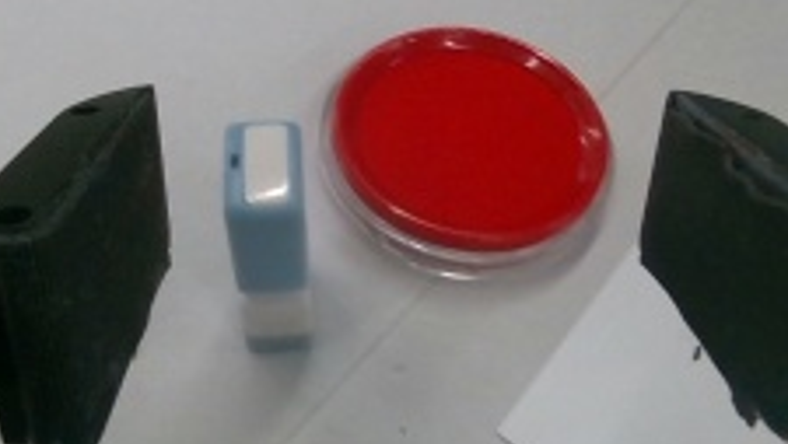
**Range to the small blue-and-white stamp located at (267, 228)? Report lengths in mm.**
About 147 millimeters.

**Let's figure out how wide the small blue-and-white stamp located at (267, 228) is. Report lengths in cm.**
I'd put it at 1.5 centimeters.

